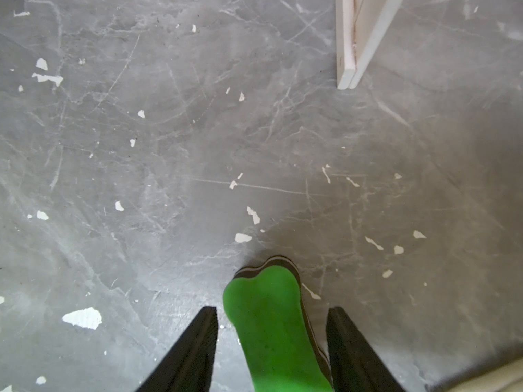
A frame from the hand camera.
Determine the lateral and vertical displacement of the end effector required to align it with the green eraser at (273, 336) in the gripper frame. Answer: 0.1 inches to the right, 0.8 inches down.
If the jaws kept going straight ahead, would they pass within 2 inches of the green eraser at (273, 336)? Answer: Yes.
